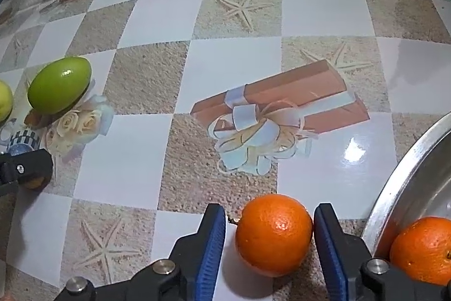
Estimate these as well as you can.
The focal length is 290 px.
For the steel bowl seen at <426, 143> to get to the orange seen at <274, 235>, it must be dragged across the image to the left.
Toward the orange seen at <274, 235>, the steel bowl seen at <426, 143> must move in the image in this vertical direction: down.
